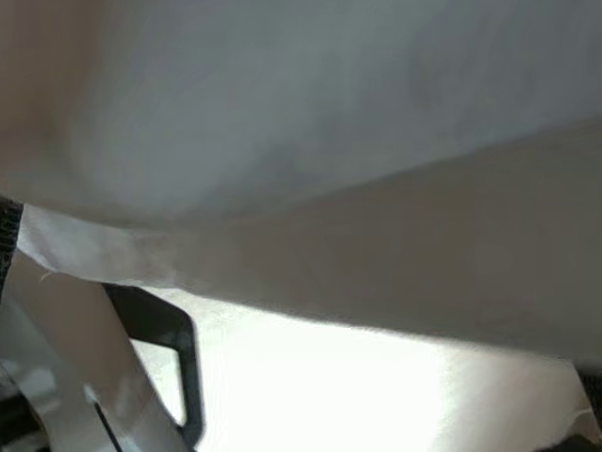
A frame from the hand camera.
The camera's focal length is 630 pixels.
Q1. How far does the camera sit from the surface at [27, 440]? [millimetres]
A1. That's 493 mm.

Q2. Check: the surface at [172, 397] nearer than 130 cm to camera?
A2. yes

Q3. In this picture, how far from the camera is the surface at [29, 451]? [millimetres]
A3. About 496 mm.

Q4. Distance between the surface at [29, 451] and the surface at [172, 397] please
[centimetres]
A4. I'd say 13 cm.

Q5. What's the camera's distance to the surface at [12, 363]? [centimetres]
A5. That's 39 cm.

